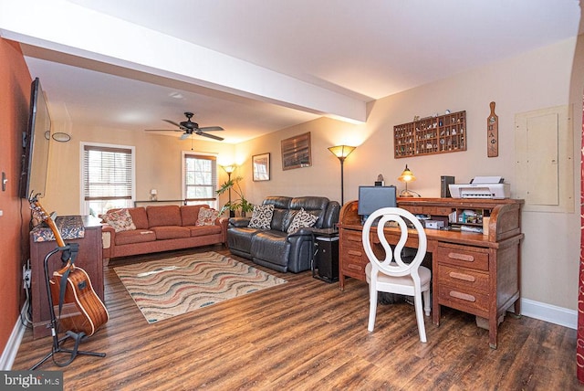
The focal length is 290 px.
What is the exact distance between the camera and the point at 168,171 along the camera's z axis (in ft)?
20.6

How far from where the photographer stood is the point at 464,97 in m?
3.08

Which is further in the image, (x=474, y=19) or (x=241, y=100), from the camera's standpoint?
(x=241, y=100)

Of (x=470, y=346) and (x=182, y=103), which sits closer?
(x=470, y=346)

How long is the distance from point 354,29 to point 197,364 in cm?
271

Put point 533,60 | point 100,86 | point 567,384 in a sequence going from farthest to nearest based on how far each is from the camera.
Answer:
1. point 100,86
2. point 533,60
3. point 567,384

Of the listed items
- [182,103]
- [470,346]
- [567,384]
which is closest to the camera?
[567,384]

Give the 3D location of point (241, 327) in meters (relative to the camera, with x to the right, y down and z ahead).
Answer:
(-0.43, 1.13, 2.45)

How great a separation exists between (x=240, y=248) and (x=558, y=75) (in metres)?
4.38

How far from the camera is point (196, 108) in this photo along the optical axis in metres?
4.30

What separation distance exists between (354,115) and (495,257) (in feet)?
8.12

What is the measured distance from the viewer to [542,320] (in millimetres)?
2564

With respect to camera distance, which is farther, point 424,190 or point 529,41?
point 424,190

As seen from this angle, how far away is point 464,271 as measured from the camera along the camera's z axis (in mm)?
2281

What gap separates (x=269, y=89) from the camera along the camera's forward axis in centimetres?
304

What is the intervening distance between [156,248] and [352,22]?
462cm

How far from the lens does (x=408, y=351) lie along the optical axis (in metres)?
2.07

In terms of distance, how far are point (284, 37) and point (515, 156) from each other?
7.96 feet

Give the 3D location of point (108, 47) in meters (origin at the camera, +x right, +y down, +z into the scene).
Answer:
(-1.33, -1.07, 2.07)

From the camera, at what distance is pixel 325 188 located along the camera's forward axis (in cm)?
479

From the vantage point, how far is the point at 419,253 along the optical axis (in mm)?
2191

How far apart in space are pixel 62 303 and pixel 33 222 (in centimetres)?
117

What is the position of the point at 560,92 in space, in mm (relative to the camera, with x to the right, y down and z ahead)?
(2344, -896, 2494)
